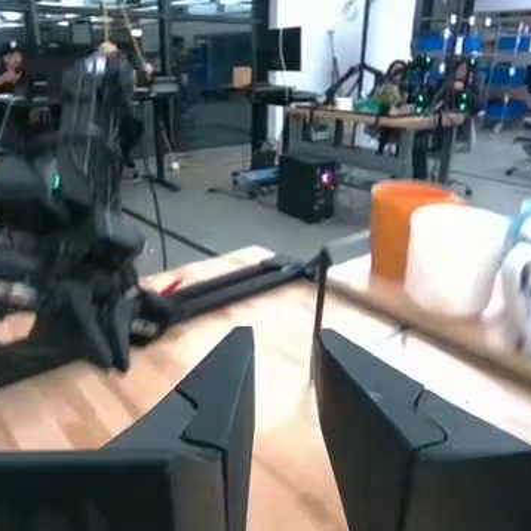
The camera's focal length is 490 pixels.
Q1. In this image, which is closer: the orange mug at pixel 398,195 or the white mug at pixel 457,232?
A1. the white mug

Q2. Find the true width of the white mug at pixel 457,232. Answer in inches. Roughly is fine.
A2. Best guess: 3 inches.

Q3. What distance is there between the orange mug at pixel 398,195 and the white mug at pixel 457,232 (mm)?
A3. Best guess: 125 millimeters.

